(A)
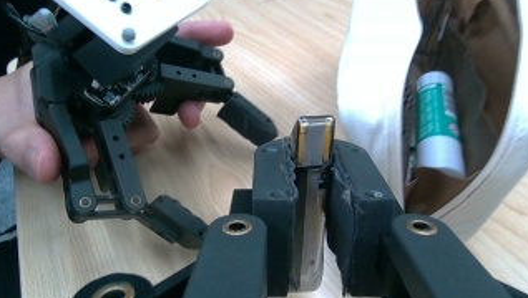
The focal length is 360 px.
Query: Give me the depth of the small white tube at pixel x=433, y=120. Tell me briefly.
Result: Close to 21.5 cm.
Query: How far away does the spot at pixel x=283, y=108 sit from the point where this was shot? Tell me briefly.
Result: Roughly 30.0 cm.
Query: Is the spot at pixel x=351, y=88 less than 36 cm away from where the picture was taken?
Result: Yes
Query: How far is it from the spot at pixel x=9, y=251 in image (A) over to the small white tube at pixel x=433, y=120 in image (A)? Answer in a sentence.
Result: It comes to 34.5 cm.
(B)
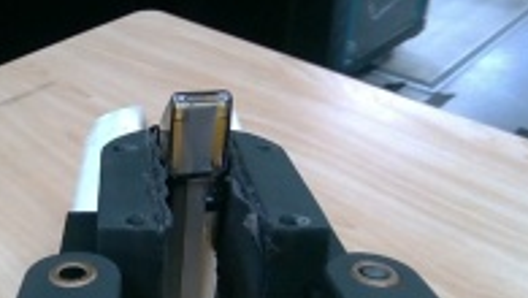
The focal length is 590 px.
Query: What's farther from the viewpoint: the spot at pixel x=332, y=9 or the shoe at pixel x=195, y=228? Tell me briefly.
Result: The spot at pixel x=332, y=9, I'd say.
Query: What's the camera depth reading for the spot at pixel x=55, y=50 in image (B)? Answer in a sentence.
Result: The spot at pixel x=55, y=50 in image (B) sits about 62.6 cm away.
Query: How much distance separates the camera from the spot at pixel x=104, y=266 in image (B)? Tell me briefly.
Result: 7.0 cm.
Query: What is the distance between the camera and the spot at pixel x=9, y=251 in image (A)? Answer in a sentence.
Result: It's 30.8 cm away.
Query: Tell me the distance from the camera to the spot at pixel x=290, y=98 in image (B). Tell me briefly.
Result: Maybe 55.8 cm.
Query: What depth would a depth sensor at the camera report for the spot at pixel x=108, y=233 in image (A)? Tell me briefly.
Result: Close to 22.6 cm.
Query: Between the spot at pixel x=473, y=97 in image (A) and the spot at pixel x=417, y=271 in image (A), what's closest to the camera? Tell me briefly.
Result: Closer: the spot at pixel x=417, y=271 in image (A)
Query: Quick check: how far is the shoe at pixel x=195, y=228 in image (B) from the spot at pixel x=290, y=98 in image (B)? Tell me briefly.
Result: Close to 46.4 cm.
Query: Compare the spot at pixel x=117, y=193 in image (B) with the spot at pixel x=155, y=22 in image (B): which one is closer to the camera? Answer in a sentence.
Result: It looks like the spot at pixel x=117, y=193 in image (B) is nearer.
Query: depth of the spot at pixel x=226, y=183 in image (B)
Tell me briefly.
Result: Maybe 9.6 cm.
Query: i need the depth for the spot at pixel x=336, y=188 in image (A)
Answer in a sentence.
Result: That's 8.9 cm.
